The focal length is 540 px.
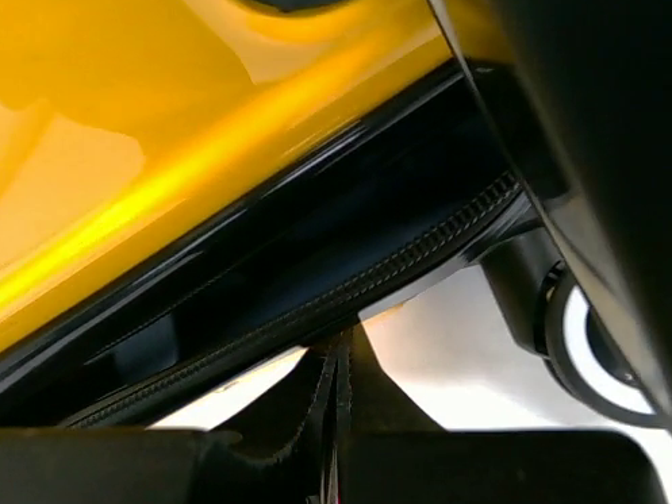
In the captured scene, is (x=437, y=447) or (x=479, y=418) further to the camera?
(x=479, y=418)

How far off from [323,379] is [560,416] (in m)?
0.122

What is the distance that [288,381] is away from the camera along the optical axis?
0.334ft

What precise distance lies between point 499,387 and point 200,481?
7.04 inches

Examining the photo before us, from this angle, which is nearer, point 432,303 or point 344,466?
point 344,466

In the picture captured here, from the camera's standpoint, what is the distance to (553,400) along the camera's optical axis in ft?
0.616

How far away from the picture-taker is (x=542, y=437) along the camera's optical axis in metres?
0.033

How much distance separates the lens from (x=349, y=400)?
0.299 feet

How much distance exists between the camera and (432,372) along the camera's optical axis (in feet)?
0.672

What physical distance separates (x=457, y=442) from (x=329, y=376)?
74 mm

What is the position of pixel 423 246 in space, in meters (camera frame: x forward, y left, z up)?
(0.118, -0.020, 0.001)

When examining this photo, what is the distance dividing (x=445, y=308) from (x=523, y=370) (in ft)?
0.121

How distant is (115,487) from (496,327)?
18.1 centimetres

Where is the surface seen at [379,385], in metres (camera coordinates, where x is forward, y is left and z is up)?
(0.098, -0.008, -0.025)

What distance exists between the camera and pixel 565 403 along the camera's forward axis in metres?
0.186

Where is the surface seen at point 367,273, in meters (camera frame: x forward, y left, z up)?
(0.122, -0.007, -0.005)

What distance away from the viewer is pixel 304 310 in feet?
0.412

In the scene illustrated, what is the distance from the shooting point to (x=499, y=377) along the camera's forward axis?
19.5 centimetres

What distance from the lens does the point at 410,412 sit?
8.6 cm

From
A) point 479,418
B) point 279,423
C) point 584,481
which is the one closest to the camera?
point 584,481

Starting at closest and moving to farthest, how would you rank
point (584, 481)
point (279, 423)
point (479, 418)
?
point (584, 481) < point (279, 423) < point (479, 418)

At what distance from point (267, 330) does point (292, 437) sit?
0.180 ft

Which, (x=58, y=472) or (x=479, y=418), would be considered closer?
(x=58, y=472)
